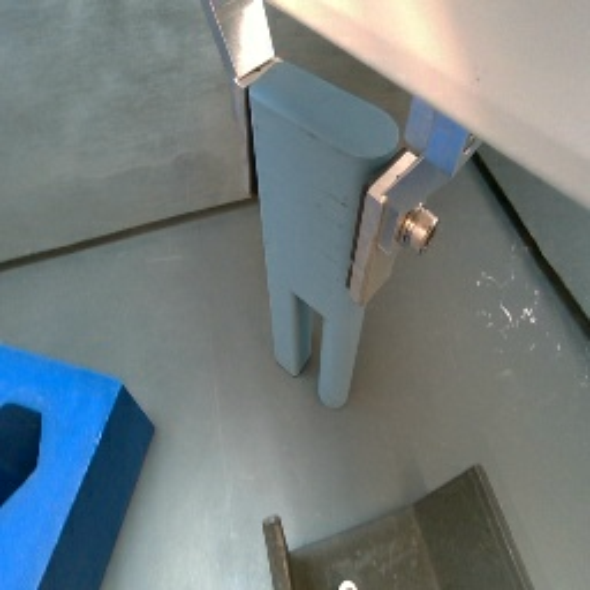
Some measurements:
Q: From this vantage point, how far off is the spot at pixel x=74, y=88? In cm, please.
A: It's roughly 28.1cm from the lens.
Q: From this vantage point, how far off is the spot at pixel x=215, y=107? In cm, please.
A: It's roughly 29.7cm from the lens.
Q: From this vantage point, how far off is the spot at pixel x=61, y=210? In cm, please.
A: It's roughly 29.4cm from the lens.
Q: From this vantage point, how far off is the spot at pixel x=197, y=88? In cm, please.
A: It's roughly 29.2cm from the lens.
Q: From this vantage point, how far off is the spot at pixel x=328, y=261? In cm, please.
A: It's roughly 14.7cm from the lens.
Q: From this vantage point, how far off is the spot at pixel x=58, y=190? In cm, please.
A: It's roughly 29.1cm from the lens.
